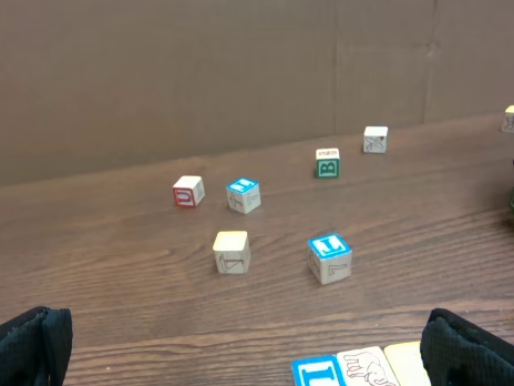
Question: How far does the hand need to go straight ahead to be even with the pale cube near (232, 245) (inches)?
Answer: Approx. 8.5 in.

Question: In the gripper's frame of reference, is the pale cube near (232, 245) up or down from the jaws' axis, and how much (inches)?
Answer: Down 4.5 in.

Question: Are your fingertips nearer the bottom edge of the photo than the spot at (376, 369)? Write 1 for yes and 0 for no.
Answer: 0.

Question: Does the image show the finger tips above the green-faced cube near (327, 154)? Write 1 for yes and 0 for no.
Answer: 0.

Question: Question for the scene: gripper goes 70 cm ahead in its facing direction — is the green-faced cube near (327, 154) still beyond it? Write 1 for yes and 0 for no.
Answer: 0

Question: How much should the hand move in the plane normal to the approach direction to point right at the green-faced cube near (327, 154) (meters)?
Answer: Right 0.125 m / down 0.082 m.

